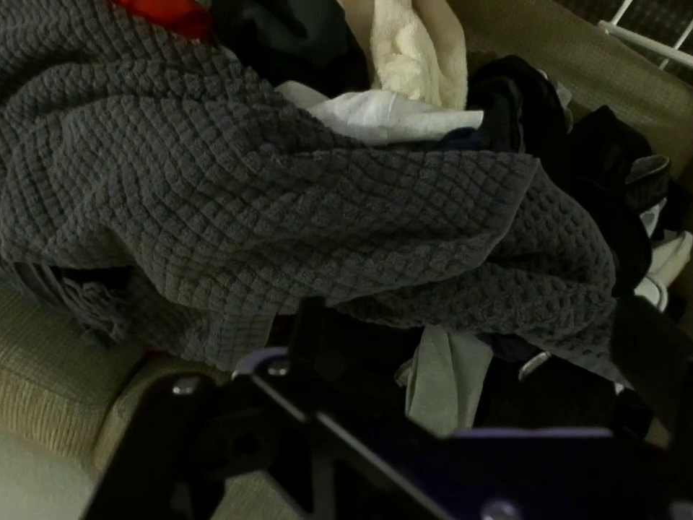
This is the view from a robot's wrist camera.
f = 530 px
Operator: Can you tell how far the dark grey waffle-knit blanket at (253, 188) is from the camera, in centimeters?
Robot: ~37.1 cm
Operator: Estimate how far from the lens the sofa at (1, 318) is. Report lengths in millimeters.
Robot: ~606 mm
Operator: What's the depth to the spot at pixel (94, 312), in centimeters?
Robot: ~57.2 cm
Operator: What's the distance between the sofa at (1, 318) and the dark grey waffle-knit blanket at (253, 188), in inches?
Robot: ~16.2 in
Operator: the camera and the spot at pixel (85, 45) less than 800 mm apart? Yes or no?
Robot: Yes
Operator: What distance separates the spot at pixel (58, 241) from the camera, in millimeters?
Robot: ~463 mm
